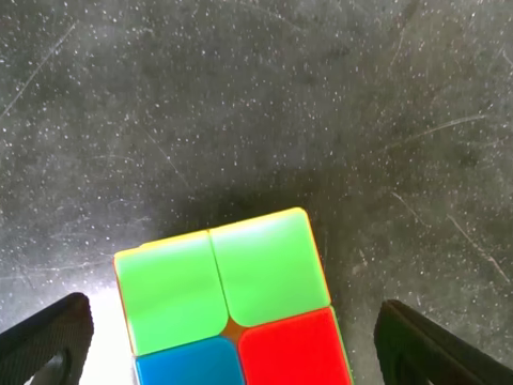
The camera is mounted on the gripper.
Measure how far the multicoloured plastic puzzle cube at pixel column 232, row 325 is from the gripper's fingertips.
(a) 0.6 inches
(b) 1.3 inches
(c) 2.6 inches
(a)
